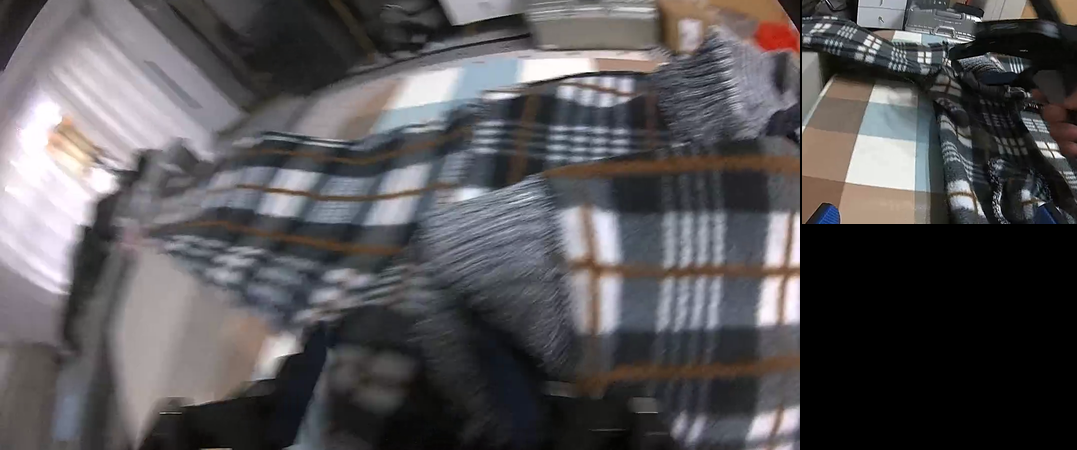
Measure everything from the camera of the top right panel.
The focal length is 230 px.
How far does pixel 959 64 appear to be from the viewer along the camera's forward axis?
32.3 centimetres

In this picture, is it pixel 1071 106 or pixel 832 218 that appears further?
pixel 1071 106

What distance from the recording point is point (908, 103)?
0.857ft

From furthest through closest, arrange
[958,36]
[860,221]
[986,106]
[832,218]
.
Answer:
[958,36] → [986,106] → [860,221] → [832,218]

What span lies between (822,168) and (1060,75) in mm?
216

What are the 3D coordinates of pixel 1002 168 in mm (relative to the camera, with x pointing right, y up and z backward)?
(56, -49, -193)

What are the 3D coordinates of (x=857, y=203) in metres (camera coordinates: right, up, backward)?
(-0.061, -0.067, -0.152)

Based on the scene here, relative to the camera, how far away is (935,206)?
0.17 m

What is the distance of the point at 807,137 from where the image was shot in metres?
0.19

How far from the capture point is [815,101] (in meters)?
0.23

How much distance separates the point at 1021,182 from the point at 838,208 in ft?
0.49

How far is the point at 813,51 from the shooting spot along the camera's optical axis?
24.2 centimetres

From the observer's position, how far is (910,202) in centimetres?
16.3

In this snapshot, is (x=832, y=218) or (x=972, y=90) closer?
(x=832, y=218)

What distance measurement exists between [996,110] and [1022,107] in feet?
0.14

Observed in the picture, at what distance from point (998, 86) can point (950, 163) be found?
153mm

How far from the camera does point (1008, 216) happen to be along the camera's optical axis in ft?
0.51

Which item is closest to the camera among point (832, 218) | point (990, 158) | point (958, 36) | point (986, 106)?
point (832, 218)

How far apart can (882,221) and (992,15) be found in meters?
1.42

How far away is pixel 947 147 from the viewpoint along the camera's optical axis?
192 millimetres

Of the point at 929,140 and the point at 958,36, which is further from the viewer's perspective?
the point at 958,36

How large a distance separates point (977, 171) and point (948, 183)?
0.136ft

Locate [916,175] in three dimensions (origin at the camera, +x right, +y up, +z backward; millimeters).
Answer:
(-19, -53, -186)
